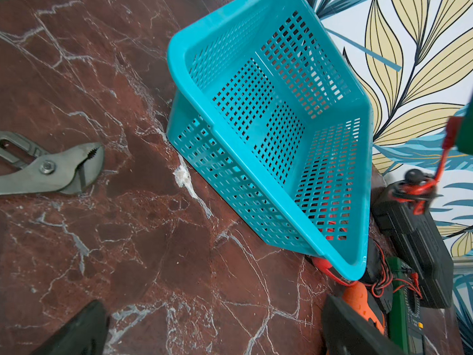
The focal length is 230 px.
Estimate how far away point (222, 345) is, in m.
0.23
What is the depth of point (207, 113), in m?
0.16
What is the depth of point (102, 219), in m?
0.20
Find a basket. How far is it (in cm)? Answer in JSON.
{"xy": [270, 120], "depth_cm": 39.1}
